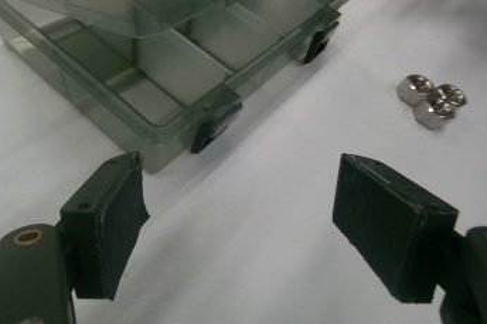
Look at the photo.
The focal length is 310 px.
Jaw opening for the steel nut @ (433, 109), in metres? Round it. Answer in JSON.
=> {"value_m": 0.02}
